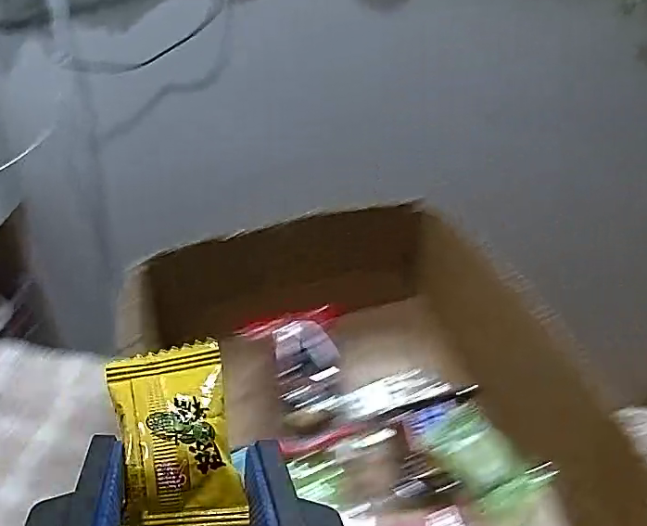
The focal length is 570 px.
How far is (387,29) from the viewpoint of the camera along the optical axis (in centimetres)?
56.1

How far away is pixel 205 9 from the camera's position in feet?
1.85

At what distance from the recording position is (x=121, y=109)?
0.64 m

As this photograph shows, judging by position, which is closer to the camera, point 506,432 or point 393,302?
point 506,432

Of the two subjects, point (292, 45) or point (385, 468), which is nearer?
point (385, 468)

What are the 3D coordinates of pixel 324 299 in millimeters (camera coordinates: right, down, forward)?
(1, 20, 324)

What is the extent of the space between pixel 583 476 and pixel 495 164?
1.556 feet

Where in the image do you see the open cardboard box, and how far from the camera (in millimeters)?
(568, 429), 220 millimeters

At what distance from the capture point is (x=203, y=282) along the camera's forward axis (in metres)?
0.29

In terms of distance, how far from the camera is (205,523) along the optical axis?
112 mm

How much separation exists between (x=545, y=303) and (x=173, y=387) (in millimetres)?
693

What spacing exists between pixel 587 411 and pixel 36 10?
649 mm

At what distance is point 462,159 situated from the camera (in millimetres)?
632

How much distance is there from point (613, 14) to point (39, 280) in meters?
0.86

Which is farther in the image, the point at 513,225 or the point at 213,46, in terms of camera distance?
the point at 513,225

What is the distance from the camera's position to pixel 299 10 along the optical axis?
55.9 centimetres

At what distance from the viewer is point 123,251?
2.480ft

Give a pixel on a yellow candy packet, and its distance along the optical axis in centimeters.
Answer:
(174,449), 11.7 centimeters

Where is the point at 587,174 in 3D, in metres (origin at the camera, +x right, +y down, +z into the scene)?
(0.318, -0.106, 0.623)
